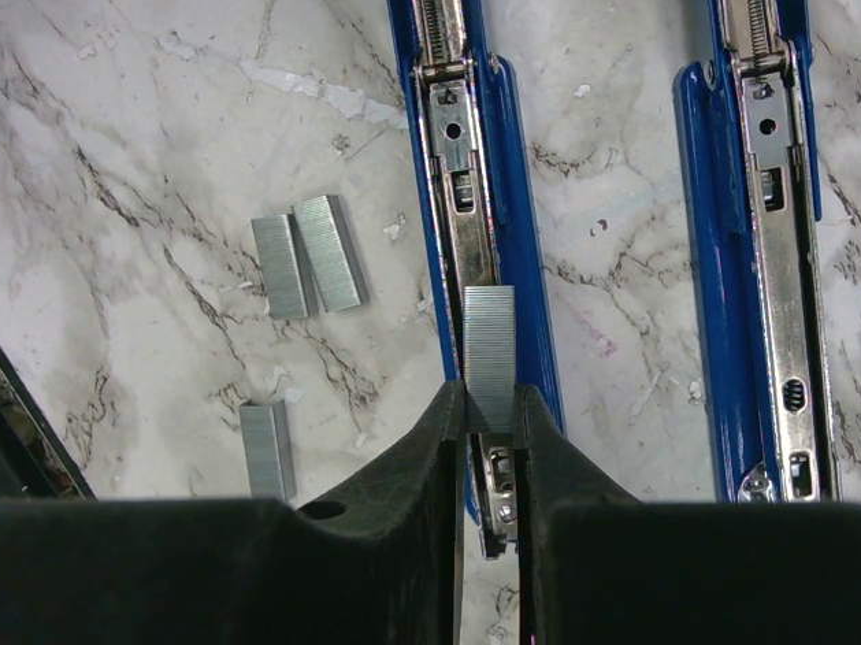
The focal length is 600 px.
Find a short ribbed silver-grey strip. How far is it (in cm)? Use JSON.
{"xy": [319, 214], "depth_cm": 18.1}
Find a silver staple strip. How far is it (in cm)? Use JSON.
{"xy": [278, 247], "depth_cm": 18.4}
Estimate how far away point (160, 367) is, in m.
0.205
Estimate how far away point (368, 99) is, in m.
0.180
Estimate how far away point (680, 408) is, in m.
0.192
